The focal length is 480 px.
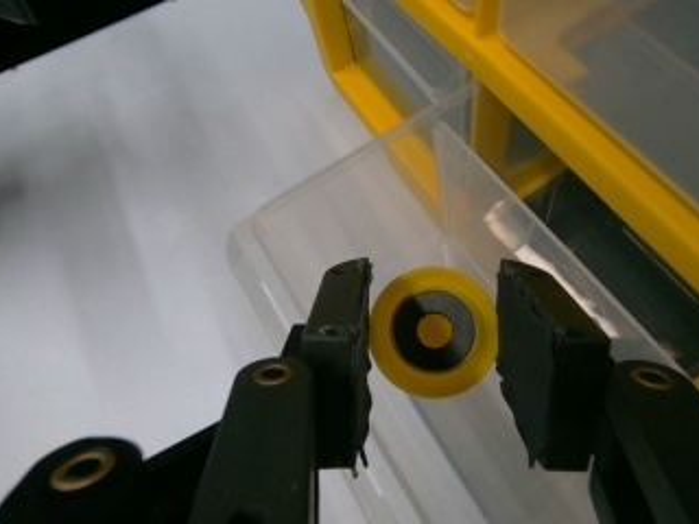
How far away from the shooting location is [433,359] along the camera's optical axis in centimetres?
9.2

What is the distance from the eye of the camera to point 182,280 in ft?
0.875

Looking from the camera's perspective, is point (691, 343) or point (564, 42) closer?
point (564, 42)

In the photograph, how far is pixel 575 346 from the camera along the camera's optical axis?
65 millimetres

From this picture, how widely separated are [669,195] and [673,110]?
22 mm

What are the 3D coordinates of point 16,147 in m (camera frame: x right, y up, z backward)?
(-0.226, 0.078, -0.340)

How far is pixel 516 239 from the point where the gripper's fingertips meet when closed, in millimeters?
57

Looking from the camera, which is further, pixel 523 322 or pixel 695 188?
pixel 695 188

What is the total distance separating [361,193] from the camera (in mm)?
166

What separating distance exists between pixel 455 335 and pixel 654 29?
0.073 metres

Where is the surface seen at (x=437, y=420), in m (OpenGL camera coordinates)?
(0.039, -0.070, -0.208)

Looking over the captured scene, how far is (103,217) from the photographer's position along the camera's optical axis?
29.7 centimetres

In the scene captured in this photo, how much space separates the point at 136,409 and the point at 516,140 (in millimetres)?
217

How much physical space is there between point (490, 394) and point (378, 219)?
9.4cm

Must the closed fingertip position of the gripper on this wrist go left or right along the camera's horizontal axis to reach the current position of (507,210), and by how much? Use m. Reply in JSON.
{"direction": "right", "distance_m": 0.032}

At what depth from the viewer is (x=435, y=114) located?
0.154 meters

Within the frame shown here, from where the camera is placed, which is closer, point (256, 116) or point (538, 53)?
point (538, 53)

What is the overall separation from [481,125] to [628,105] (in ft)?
0.225

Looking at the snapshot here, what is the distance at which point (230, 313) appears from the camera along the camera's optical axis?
252 millimetres

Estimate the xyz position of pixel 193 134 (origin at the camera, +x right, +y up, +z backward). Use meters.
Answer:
(-0.100, 0.083, -0.314)

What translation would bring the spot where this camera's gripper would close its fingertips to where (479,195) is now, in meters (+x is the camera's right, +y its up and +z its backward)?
(0.027, 0.029, -0.048)

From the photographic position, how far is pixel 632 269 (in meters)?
0.207

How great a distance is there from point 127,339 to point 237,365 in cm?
6.4

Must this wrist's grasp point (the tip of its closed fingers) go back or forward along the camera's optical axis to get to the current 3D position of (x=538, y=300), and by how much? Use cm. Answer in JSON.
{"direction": "back", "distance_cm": 3.6}

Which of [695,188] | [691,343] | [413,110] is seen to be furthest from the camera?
[413,110]

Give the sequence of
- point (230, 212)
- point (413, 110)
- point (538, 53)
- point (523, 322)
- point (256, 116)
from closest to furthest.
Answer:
point (523, 322) < point (538, 53) < point (413, 110) < point (230, 212) < point (256, 116)

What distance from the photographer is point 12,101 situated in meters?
0.362
